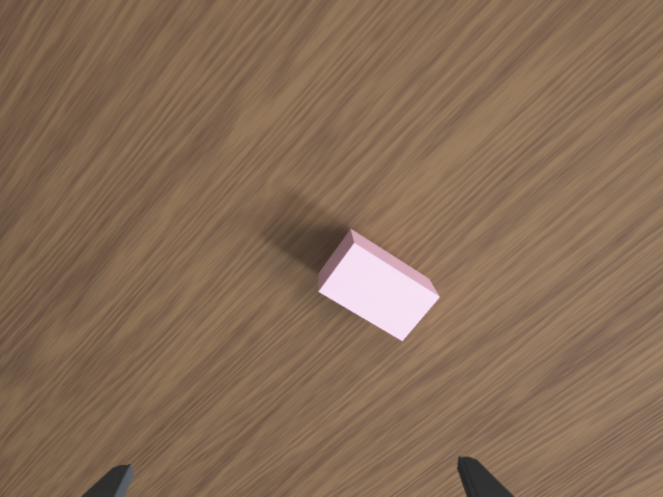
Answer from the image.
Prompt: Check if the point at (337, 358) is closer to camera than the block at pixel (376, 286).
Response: No

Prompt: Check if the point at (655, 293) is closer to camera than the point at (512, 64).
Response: No

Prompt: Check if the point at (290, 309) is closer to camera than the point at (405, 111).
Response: No

